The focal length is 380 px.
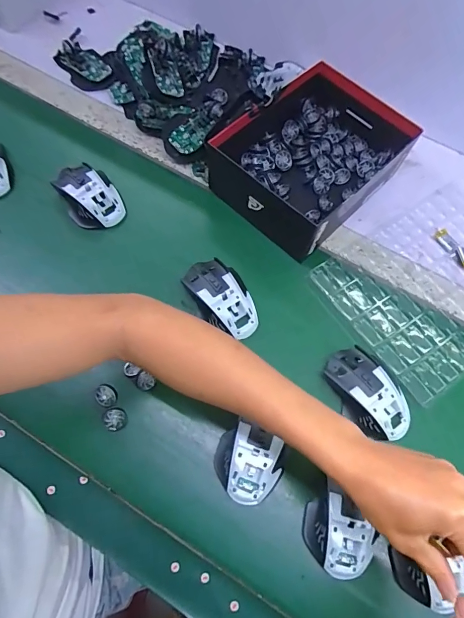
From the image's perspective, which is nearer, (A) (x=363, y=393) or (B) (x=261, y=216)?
(A) (x=363, y=393)

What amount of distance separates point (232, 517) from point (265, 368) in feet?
0.62

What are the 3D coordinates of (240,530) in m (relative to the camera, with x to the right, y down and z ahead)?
(0.009, 0.238, 0.410)

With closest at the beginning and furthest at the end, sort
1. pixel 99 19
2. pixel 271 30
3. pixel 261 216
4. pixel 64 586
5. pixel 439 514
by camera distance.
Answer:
1. pixel 439 514
2. pixel 64 586
3. pixel 261 216
4. pixel 99 19
5. pixel 271 30

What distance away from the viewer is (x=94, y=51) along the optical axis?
25.89 inches

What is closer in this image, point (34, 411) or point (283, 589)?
point (283, 589)

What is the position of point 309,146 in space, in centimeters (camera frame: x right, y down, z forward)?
(11.9, -24.9, 58.9)

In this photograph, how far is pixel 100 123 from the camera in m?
0.60

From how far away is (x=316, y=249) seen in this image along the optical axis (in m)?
0.54

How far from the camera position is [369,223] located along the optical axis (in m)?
0.57

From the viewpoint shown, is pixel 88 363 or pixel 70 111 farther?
pixel 70 111

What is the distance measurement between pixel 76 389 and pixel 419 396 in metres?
0.41

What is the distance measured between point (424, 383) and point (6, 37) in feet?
2.89

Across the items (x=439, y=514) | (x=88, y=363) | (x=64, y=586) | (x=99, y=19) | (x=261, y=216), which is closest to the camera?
(x=439, y=514)

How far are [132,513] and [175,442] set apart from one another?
8.3 centimetres

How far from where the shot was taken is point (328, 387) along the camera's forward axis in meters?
0.46

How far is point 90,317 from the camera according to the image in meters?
0.32

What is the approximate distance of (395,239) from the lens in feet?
1.85

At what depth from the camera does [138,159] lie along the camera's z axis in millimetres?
591

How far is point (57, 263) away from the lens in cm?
53.3

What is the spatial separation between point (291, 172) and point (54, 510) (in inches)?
20.96

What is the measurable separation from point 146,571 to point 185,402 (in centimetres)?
17.2

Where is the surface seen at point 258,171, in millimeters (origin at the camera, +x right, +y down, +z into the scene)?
(39, -199, 553)
